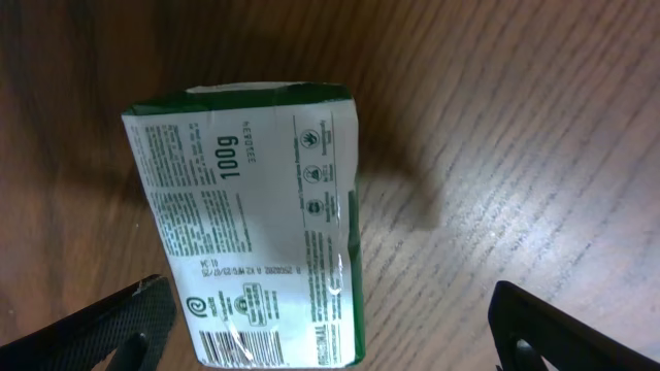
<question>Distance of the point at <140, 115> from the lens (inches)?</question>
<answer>3.0</answer>
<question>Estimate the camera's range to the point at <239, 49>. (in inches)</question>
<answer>3.8</answer>
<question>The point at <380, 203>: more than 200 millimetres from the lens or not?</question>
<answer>no</answer>
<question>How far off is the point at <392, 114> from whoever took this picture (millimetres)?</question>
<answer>101</answer>
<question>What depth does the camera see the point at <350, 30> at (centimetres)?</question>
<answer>9.3</answer>
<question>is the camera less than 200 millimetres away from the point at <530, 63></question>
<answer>yes</answer>
